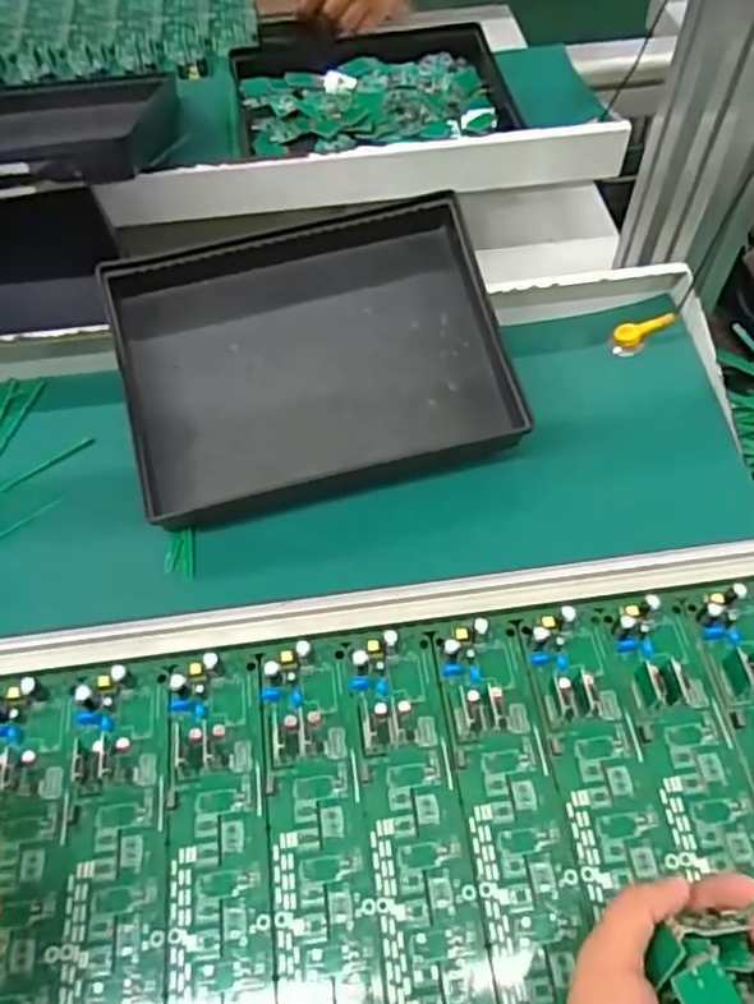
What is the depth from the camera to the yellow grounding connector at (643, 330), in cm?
50.8
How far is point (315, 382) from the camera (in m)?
0.447
